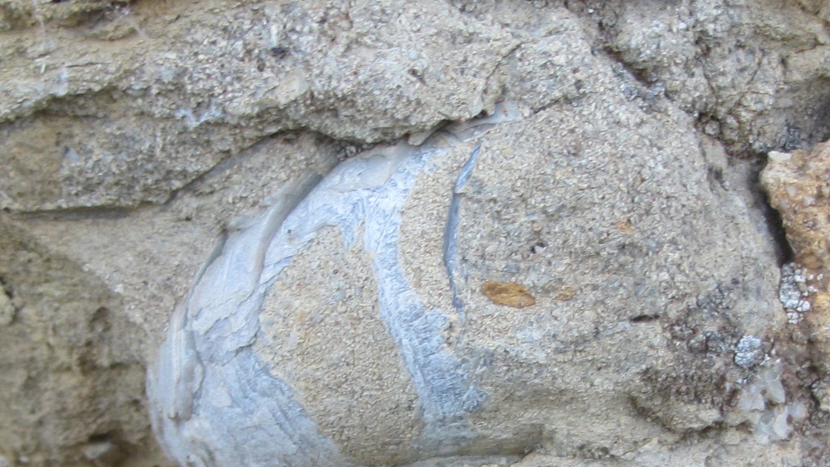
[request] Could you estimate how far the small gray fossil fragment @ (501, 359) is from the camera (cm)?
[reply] 15.8 cm
